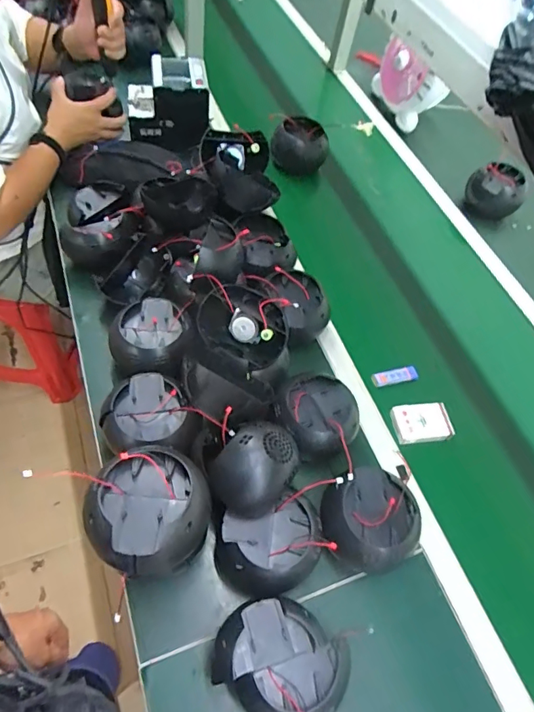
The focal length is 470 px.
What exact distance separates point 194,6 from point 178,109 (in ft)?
0.863

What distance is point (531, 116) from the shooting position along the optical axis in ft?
1.108

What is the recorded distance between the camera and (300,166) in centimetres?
107.8

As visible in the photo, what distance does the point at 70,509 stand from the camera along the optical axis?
131.6 centimetres

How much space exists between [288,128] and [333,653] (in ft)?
3.232

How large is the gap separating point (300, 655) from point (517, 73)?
582 mm

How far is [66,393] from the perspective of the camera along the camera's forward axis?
1.475m

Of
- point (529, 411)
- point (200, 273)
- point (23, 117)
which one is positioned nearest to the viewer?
point (200, 273)

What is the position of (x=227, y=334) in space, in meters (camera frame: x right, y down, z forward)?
(-0.061, -0.033, 0.727)

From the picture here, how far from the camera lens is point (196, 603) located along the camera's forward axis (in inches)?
23.43

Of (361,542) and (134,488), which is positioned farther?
(361,542)

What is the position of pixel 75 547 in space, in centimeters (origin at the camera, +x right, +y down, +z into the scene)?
(-51.9, 51.9, 127.0)

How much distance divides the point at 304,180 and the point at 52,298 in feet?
2.185

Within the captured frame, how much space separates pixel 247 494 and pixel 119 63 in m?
0.916

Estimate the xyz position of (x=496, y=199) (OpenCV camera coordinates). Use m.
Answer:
(0.513, -0.349, 1.048)

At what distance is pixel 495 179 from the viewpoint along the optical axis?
3.478 ft

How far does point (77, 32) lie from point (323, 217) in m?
0.633

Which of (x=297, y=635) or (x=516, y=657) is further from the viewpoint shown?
(x=516, y=657)

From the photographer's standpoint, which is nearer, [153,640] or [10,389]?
[153,640]

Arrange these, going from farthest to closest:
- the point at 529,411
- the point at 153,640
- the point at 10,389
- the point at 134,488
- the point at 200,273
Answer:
the point at 10,389 → the point at 529,411 → the point at 200,273 → the point at 153,640 → the point at 134,488

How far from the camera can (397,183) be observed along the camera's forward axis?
4.157ft

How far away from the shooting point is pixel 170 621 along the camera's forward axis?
1.908 feet

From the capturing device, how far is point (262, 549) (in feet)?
1.868
